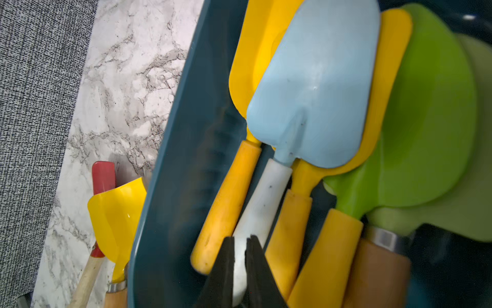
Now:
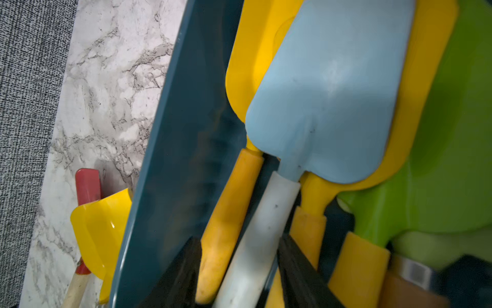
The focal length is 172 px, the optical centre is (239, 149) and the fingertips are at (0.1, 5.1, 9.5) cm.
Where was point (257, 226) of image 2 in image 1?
[254, 204]
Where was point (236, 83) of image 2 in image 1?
[238, 83]
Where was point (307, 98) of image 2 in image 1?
[298, 95]
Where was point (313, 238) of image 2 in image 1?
[301, 214]
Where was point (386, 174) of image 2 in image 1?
[362, 159]
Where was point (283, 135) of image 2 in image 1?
[278, 127]
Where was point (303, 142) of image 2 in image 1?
[295, 133]
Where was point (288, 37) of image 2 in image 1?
[282, 44]
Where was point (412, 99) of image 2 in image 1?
[382, 91]
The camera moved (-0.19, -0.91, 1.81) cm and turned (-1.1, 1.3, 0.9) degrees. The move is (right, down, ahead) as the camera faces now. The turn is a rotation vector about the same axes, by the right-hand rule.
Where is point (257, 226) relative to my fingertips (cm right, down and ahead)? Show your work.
In image 1: (254, 204)
Lens distortion: small
Without the rotation = (254, 204) rotated by (1.1, -1.3, -0.9) degrees = (251, 200)
Shift in y = 200 - 226 = -26 px
Pixels from centre = 200 - 149 = 51 px
Depth = (focal length * move down - pixels from centre * move ahead) / shift = (172 * (-0.91) - 51 * 1.81) / (-26) = (-156.52 - 92.31) / (-26) = -248.83 / (-26) = 9.6 cm
Right of the camera ~ 1.0 cm
Down from the camera ~ 4.0 cm
Offset = (right, down, depth) - fingertips = (1.0, 4.0, 9.6) - (0.1, 5.1, 9.5) = (0.9, -1.1, 0.1) cm
Between the fingers? maybe
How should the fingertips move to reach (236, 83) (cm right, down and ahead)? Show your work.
In image 1: (238, 83)
Lens distortion: small
Without the rotation = (238, 83) rotated by (1.1, -1.3, -0.9) degrees = (233, 79)
Shift in y = 79 - 83 = -4 px, too small to triangulate
Estimated depth ~ 10.6 cm
Right of the camera ~ -0.2 cm
Down from the camera ~ -3.8 cm
Offset = (right, down, depth) - fingertips = (-0.2, -3.8, 10.6) - (0.1, 5.1, 9.5) = (-0.3, -8.9, 1.1) cm
Between the fingers? no
